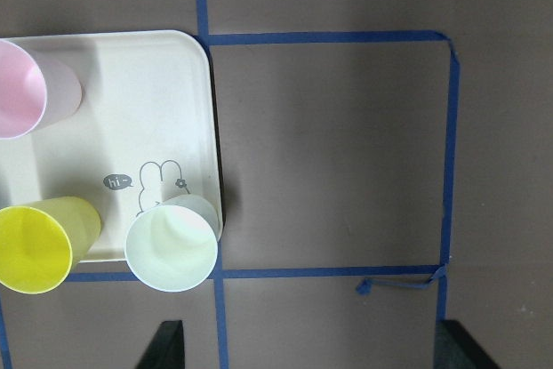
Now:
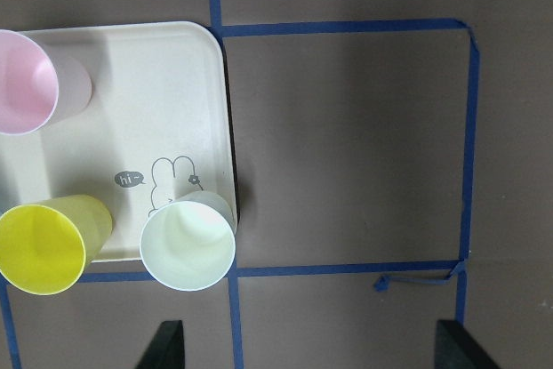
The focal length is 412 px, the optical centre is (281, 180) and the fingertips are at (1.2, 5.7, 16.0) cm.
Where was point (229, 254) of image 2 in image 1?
[212, 257]
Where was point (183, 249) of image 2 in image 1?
[168, 251]
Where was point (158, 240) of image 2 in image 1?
[144, 242]
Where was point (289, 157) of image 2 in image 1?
[274, 163]
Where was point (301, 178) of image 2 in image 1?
[286, 183]
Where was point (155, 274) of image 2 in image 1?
[139, 275]
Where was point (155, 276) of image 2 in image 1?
[139, 277]
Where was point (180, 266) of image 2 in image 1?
[165, 268]
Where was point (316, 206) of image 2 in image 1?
[300, 211]
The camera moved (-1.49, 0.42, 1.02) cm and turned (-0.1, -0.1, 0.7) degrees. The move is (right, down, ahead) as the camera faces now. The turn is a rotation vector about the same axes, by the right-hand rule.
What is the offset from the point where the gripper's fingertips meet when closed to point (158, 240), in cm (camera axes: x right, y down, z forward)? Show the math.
Same point in image 1: (144, 242)
Lens distortion: small, but the shift is too small to rely on once the turn is undone
Depth by eye ≈ 36.5 cm
Right of the camera = (x − centre x) × depth ÷ focal length = (158 − 281) × 36.5 ÷ 412 = -10.9 cm
Down from the camera = (y − centre y) × depth ÷ focal length = (240 − 180) × 36.5 ÷ 412 = 5.3 cm
Offset = (right, down, depth) − fingertips = (-10.9, 5.3, 36.5) − (1.2, 5.7, 16.0) = (-12.1, -0.4, 20.5) cm
Between the fingers? no
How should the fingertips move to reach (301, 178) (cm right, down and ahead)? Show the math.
Same point in image 1: (286, 183)
Lens distortion: small, but the shift is too small to rely on once the turn is undone
Depth by eye ≈ 40.8 cm
Right of the camera = (x − centre x) × depth ÷ focal length = (301 − 281) × 40.8 ÷ 412 = 2.0 cm
Down from the camera = (y − centre y) × depth ÷ focal length = (178 − 180) × 40.8 ÷ 412 = -0.2 cm
Offset = (right, down, depth) − fingertips = (2.0, -0.2, 40.8) − (1.2, 5.7, 16.0) = (0.8, -5.9, 24.8) cm
Between the fingers? no
